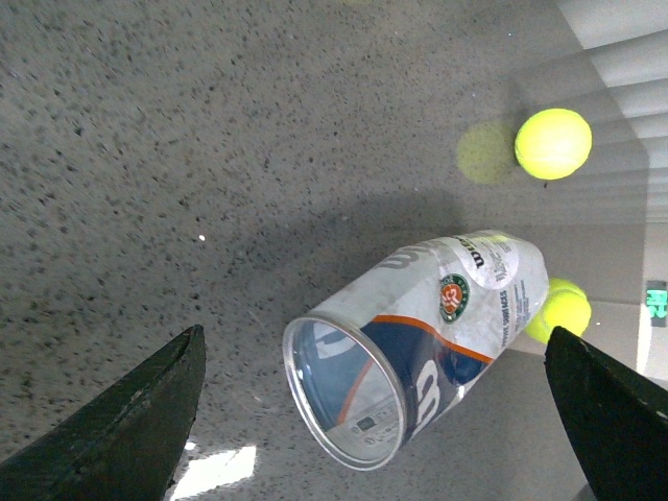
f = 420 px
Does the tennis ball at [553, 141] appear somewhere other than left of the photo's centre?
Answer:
Yes.
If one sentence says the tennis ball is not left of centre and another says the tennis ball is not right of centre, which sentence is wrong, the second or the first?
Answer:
The second.
